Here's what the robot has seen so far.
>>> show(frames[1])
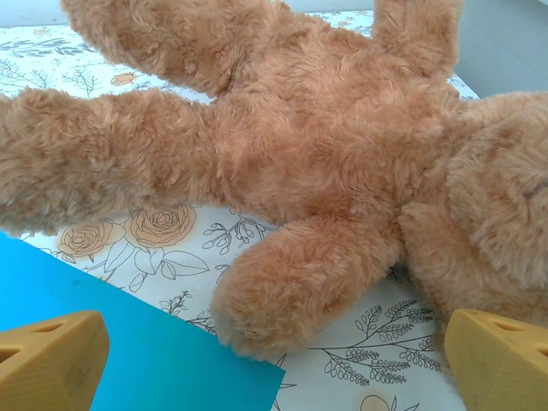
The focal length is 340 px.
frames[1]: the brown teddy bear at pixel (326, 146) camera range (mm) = 141
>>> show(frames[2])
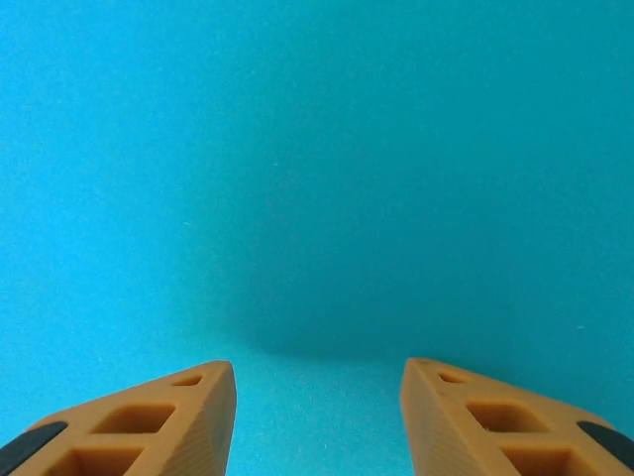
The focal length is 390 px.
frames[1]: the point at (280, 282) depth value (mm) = 130
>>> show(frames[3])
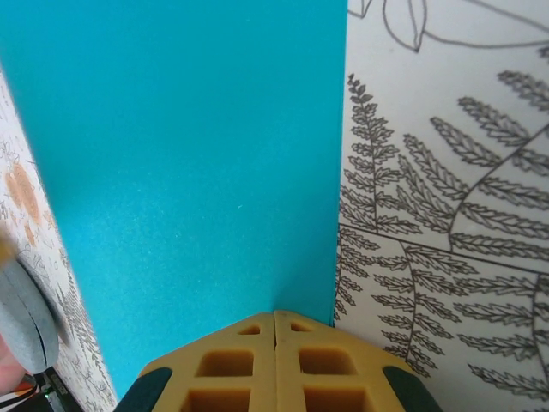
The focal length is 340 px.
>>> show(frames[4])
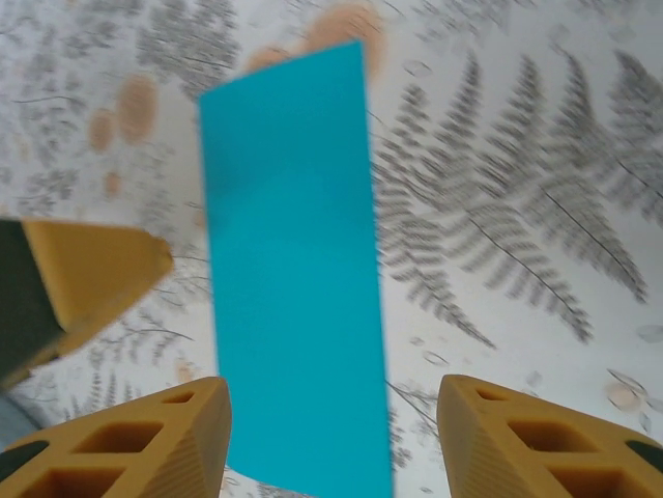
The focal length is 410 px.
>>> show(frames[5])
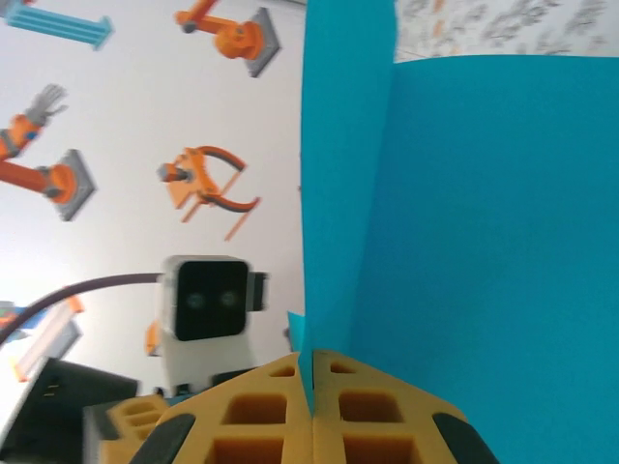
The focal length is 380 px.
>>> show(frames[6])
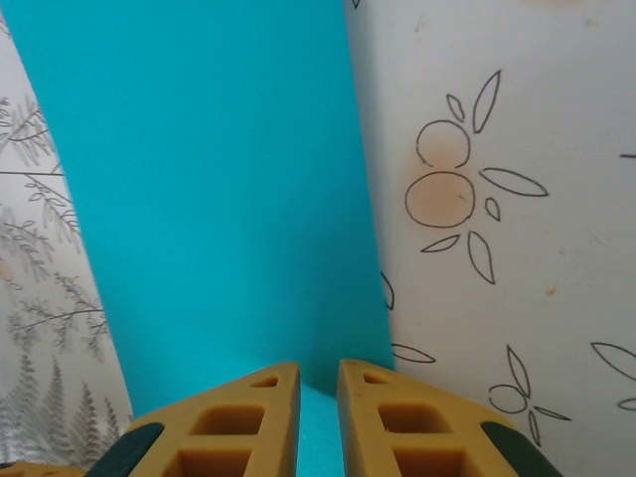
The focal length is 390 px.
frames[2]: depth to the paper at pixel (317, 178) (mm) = 92
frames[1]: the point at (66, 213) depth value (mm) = 147
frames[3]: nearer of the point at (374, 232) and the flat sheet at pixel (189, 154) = point at (374, 232)
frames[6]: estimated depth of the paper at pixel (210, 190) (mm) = 96
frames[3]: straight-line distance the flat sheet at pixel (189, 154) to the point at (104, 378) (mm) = 252
